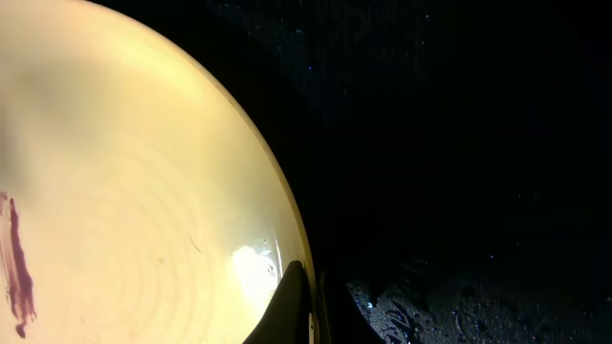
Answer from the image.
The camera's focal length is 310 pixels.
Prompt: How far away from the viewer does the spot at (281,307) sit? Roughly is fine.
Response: 0.07 m

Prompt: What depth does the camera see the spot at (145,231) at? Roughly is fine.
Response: 0.11 m

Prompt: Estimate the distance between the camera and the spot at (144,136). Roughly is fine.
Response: 0.10 m

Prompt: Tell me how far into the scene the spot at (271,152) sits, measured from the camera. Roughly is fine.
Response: 0.10 m

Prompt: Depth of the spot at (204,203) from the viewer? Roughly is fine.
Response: 0.10 m

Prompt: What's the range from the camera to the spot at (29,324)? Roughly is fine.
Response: 0.12 m

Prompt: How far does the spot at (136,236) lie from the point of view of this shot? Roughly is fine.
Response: 0.11 m

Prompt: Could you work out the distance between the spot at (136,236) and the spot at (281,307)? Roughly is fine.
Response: 0.07 m

